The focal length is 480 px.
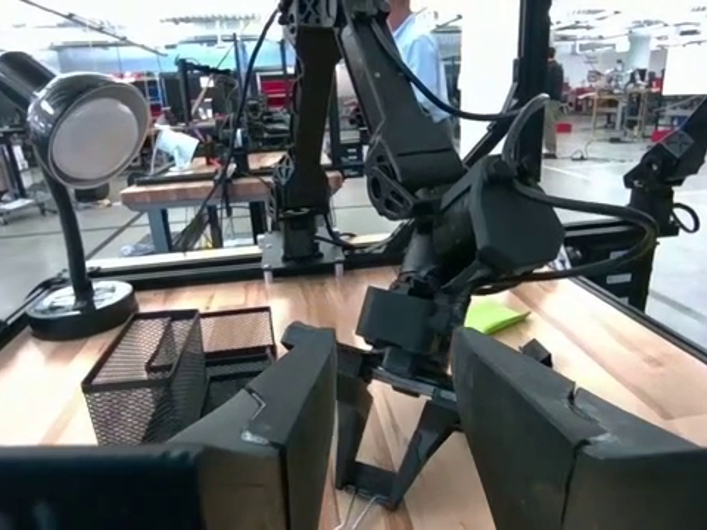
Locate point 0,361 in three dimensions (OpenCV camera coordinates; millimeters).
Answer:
(-404, 111, 545)

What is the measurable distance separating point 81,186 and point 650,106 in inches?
213.27

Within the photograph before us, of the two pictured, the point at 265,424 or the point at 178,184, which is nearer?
the point at 265,424

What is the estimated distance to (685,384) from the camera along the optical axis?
16.59 inches

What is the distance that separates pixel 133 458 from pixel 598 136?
557.9cm

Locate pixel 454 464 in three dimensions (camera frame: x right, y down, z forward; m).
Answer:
(0.075, 0.148, 0.351)

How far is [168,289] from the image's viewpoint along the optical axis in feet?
2.417

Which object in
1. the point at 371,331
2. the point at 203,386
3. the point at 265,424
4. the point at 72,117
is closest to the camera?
the point at 265,424

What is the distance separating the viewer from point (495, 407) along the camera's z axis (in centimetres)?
8.2

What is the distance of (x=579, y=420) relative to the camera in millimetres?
64

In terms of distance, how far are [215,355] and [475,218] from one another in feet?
1.126

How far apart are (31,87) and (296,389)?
23.72 inches

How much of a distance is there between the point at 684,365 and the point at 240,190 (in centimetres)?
157.8

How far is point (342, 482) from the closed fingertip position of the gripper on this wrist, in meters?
0.264

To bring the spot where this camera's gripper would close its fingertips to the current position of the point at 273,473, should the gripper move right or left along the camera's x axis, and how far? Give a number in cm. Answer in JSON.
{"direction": "left", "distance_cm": 2.0}

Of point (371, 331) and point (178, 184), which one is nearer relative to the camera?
point (371, 331)

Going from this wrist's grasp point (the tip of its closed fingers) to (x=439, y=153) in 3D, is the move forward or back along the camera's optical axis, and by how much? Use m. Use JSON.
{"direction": "forward", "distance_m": 0.225}

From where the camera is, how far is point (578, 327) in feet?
1.762

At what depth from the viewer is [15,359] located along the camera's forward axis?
547 mm

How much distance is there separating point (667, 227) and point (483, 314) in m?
0.487

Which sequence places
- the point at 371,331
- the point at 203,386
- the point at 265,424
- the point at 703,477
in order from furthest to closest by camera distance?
1. the point at 203,386
2. the point at 371,331
3. the point at 265,424
4. the point at 703,477

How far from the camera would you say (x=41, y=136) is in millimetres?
487

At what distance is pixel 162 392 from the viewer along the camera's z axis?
12.36 inches

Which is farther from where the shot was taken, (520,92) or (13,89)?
(520,92)

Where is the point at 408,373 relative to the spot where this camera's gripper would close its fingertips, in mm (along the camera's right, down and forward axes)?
(26, 53, 212)

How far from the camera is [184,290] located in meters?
0.728

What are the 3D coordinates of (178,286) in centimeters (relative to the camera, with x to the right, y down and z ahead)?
(-27.0, 3.3, 74.1)
